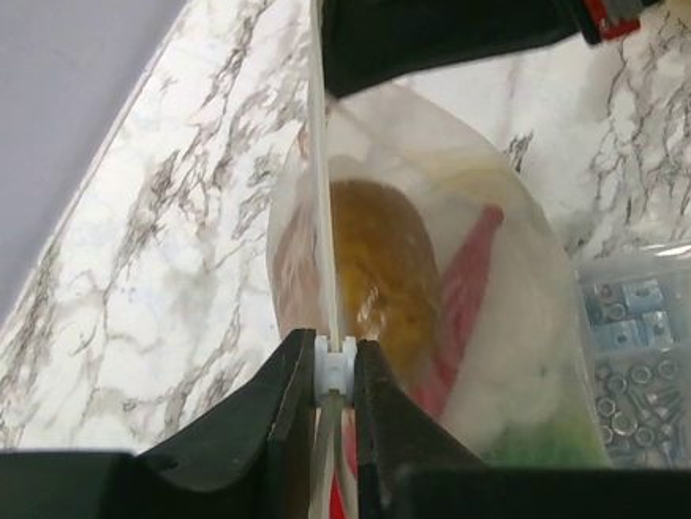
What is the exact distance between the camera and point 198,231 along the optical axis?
18.80 inches

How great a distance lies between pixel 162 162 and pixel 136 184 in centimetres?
2.9

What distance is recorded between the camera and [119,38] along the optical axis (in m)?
0.527

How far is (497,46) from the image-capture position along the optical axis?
155mm

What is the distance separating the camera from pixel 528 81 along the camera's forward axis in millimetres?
401

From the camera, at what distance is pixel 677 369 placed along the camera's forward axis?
0.320m

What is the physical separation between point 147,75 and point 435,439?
52.7 cm

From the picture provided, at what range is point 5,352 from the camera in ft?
1.738

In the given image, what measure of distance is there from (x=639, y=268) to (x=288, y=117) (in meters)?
0.268

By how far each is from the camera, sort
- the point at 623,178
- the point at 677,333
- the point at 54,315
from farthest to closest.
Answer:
the point at 54,315 → the point at 623,178 → the point at 677,333

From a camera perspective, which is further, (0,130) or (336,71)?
(0,130)

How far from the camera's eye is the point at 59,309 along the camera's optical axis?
20.33 inches

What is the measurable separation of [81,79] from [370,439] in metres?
0.512

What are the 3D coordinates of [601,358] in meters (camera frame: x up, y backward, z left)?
(-0.054, -0.334, -0.141)

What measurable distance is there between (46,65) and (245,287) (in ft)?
0.779

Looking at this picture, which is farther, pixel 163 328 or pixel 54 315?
pixel 54 315

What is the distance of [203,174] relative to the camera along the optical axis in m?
0.490

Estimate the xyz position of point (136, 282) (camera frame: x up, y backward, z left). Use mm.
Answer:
(-18, -490, 164)

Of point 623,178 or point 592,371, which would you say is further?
point 623,178

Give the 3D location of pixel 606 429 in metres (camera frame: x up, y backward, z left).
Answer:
(-0.091, -0.325, -0.140)

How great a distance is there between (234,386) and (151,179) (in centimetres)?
19.2

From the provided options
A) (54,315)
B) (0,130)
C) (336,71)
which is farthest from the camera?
(54,315)

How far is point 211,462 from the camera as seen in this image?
74 millimetres
